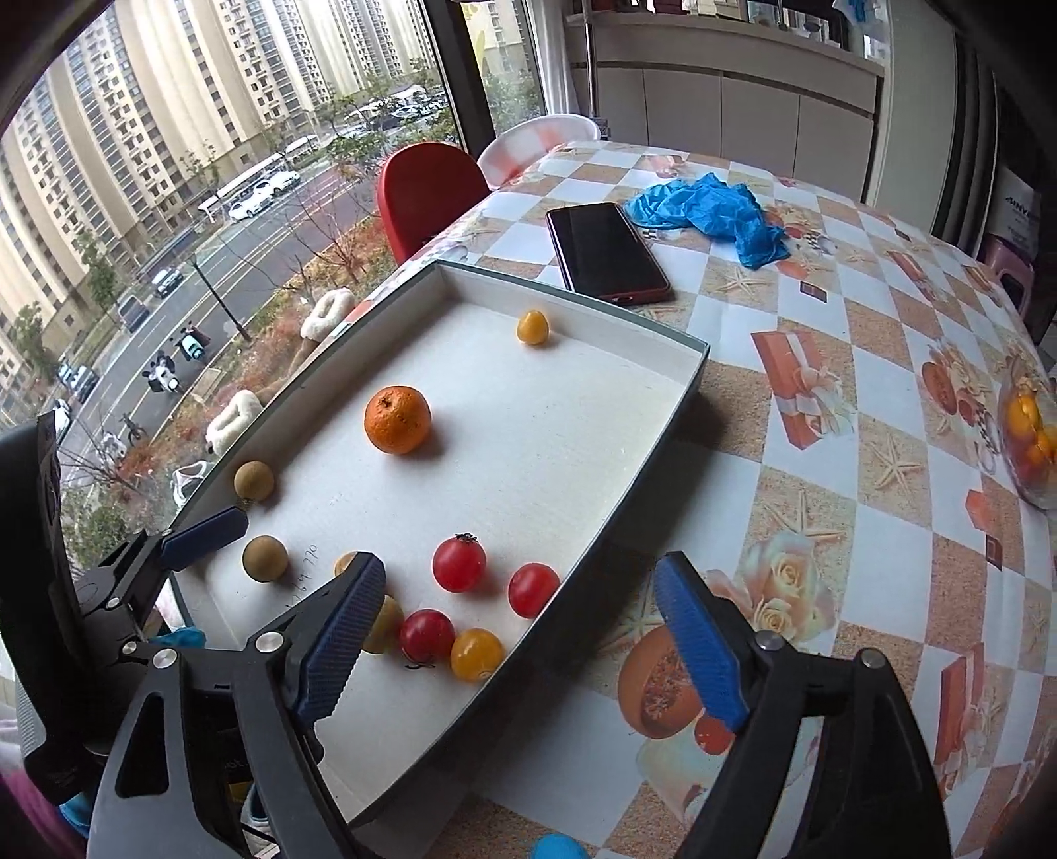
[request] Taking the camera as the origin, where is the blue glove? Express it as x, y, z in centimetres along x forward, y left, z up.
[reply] (28.6, -17.5, 21.4)
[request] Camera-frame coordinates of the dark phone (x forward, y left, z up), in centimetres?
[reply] (29.5, -7.0, 16.1)
